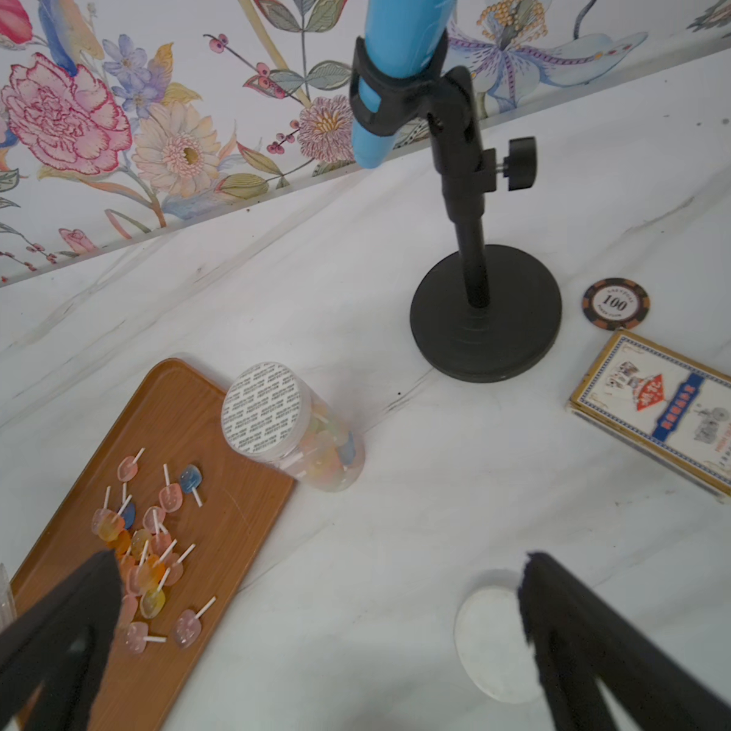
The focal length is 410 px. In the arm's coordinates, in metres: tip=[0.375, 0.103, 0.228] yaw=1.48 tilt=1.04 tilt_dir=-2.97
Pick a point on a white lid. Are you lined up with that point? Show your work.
White lid: pixel (490, 639)
Spot straight below the gripper: (454, 598)
Offset right in the picture: about 0.019 m
Offset up in the picture: about -0.019 m
Picture right, in the arm's axes = (cos(yaw), sin(yaw)) = (cos(1.48), sin(1.48)) = (0.091, 0.996)
Picture up, in the arm's axes = (-sin(yaw), cos(yaw)) = (-0.996, 0.091)
Move = offset right * picture right + offset up * picture up = 0.019 * (0.091, 0.996) + (-0.019) * (-0.996, 0.091) = (0.021, 0.017) m
Goal = tip + move = (0.375, 0.103) + (0.021, 0.017) = (0.396, 0.120) m
Distance to move = sqrt(0.021^2 + 0.017^2) = 0.027 m
Lined up (within 0.02 m)? 0.027 >= 0.02, so no
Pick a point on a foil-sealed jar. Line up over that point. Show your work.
Foil-sealed jar: pixel (262, 412)
Spot straight below the gripper: (454, 598)
Offset right in the picture: about -0.077 m
Offset up in the picture: about 0.085 m
Picture right, in the arm's axes = (cos(yaw), sin(yaw)) = (cos(1.48), sin(1.48)) = (0.091, 0.996)
Picture up, in the arm's axes = (-sin(yaw), cos(yaw)) = (-0.996, 0.091)
Move = offset right * picture right + offset up * picture up = -0.077 * (0.091, 0.996) + 0.085 * (-0.996, 0.091) = (-0.092, -0.069) m
Goal = tip + move = (0.375, 0.103) + (-0.092, -0.069) = (0.283, 0.034) m
Distance to move = sqrt((-0.092)^2 + (-0.069)^2) = 0.115 m
Lined up already (within 0.02 m)? 0.115 >= 0.02, so no
